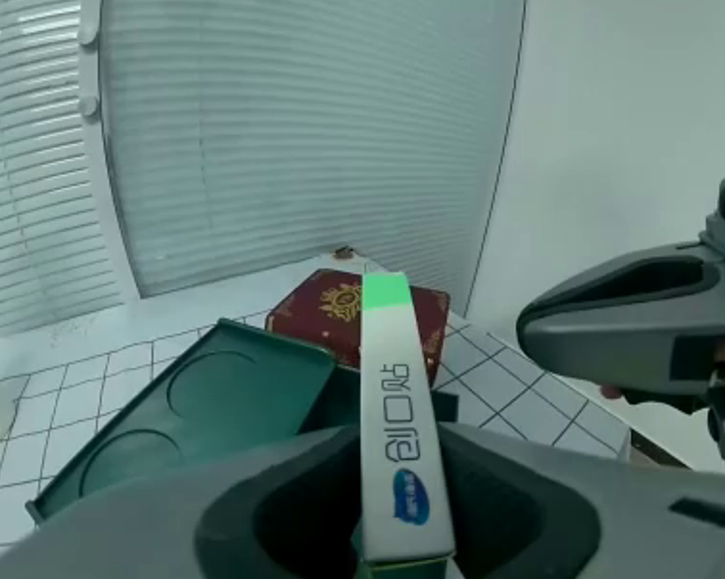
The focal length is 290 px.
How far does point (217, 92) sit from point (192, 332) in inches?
15.64

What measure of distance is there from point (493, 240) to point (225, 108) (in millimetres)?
981

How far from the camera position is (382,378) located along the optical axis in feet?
0.316

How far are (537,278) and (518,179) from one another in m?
0.370

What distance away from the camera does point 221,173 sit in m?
0.483

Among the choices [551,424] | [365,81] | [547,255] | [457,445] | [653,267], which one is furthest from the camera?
[547,255]

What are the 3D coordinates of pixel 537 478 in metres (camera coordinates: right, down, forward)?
(0.037, 0.041, 0.050)

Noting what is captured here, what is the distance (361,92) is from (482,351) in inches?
22.45

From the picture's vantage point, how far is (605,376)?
87 mm

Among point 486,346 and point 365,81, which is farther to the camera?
point 365,81

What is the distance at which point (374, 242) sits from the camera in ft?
2.518

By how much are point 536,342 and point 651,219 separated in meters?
0.940

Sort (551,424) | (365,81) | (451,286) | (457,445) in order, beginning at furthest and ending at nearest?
(451,286)
(365,81)
(551,424)
(457,445)

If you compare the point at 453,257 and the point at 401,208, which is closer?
the point at 401,208

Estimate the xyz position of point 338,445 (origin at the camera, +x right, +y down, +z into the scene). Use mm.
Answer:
(-8, 46, 80)

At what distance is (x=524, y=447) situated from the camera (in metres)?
0.066

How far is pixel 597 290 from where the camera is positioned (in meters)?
0.105

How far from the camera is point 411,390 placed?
9.3 centimetres

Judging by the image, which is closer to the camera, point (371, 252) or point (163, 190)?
point (163, 190)

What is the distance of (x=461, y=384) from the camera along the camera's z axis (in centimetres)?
33.4

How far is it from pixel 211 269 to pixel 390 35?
24.95 inches

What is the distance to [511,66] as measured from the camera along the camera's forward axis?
750mm

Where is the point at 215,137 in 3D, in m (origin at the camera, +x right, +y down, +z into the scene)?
(-0.260, -0.265, 0.449)
